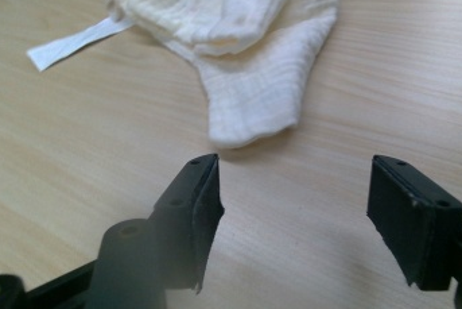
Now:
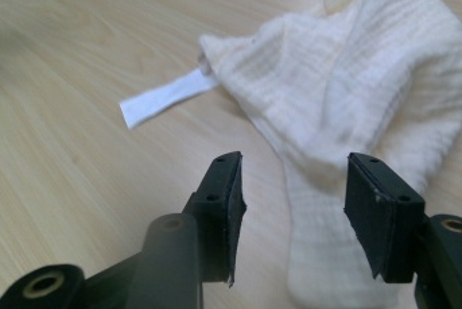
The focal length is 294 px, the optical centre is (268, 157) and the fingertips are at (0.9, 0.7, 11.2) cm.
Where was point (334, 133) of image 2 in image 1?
[232, 16]
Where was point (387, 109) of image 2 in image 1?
out of view
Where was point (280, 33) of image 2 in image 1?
out of view
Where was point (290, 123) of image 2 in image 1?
[197, 30]
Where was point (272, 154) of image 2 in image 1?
[186, 65]
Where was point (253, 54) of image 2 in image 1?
out of view
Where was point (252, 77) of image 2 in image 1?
[160, 6]
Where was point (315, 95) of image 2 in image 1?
[217, 11]
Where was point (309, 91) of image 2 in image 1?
[211, 9]
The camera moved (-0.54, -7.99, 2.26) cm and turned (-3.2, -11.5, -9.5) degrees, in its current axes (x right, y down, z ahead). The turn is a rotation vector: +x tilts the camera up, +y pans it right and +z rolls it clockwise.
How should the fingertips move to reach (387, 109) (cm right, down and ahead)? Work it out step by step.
In image 1: out of view, so can't triangulate
Depth by eye ≈ 16.1 cm
Right of the camera = (x − centre x) × depth / focal length = (387 − 268) × 16.1 / 294 = 6.5 cm
Down from the camera = (y − centre y) × depth / focal length = (109 − 157) × 16.1 / 294 = -2.6 cm
From the fingertips = (right, down, depth) − fingertips = (6.5, -2.6, 16.1) − (0.9, 0.7, 11.2) = (5.6, -3.3, 4.9) cm
Between the fingers? no
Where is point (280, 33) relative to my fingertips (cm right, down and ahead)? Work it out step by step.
In image 1: out of view, so can't triangulate
Depth by eye ≈ 21.1 cm
Right of the camera = (x − centre x) × depth / focal length = (280 − 268) × 21.1 / 294 = 0.9 cm
Down from the camera = (y − centre y) × depth / focal length = (33 − 157) × 21.1 / 294 = -8.9 cm
From the fingertips = (right, down, depth) − fingertips = (0.9, -8.9, 21.1) − (0.9, 0.7, 11.2) = (0.0, -9.6, 9.9) cm
Between the fingers? no
